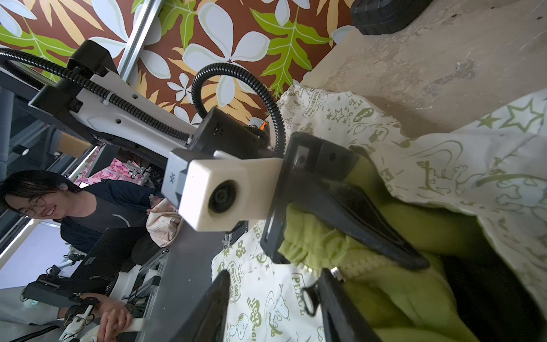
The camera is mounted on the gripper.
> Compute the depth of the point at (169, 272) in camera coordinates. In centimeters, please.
68.8 cm
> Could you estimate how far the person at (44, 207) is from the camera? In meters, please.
0.974 m
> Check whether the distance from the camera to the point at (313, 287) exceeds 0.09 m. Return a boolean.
true
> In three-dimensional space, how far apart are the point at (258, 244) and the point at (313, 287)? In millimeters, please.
295 mm
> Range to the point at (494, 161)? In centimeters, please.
14.6 cm
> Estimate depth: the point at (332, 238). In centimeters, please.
11.6 cm
